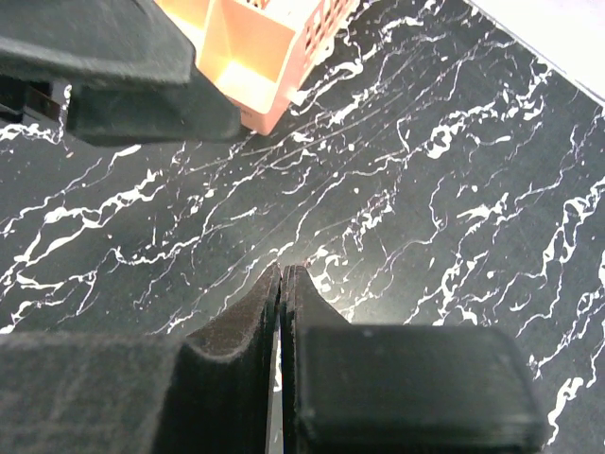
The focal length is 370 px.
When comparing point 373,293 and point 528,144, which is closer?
point 373,293

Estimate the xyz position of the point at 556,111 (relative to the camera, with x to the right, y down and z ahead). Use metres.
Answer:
(0.290, -0.137, 0.422)

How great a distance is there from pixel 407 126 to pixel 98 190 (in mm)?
325

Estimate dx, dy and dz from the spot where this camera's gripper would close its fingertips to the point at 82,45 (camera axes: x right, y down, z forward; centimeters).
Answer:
(-5.2, -6.7, -5.0)

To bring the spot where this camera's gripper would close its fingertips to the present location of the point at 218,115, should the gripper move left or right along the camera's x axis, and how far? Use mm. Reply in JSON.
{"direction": "left", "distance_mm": 26}

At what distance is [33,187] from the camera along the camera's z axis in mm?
358

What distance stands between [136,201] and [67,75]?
27.8 cm

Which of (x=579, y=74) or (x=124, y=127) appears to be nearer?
(x=124, y=127)

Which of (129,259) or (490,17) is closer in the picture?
(129,259)

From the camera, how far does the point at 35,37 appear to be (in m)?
0.098

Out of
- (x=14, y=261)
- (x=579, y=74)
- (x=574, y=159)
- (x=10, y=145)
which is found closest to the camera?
(x=14, y=261)

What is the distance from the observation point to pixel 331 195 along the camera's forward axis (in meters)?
0.376

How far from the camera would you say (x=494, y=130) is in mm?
409

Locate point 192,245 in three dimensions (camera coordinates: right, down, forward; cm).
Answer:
(-10.5, 1.4, 35.3)

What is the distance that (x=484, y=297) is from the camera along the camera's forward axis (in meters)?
0.357

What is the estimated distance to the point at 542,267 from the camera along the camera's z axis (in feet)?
1.211

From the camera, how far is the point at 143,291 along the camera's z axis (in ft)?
1.110

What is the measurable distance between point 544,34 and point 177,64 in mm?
503

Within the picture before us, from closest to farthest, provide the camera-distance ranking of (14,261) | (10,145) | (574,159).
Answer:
(14,261) → (10,145) → (574,159)

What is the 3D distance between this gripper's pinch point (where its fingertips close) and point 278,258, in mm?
206

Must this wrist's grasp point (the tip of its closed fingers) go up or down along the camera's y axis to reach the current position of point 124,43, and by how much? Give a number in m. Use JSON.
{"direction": "up", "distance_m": 0.068}

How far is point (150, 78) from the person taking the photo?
0.100 m

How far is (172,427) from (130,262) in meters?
0.343

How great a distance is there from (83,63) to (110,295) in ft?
0.931

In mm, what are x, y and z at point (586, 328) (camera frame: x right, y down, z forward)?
(274, 95, 355)

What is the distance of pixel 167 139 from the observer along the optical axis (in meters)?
0.154

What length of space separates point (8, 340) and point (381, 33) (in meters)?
0.485
